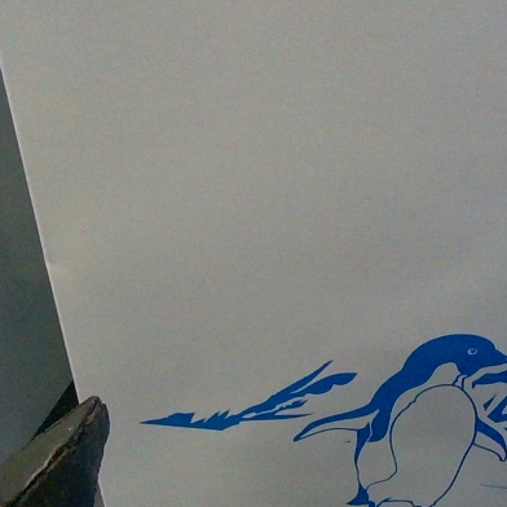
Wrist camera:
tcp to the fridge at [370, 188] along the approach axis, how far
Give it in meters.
0.119 m in the pointing direction.
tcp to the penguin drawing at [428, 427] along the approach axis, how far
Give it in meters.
0.113 m in the pointing direction.
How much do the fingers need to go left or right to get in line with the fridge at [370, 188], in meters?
Roughly 0.032 m right for the fridge at [370, 188].
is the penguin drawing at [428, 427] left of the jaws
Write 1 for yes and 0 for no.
0
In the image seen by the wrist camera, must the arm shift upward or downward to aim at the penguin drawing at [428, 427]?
Down, in the camera frame.
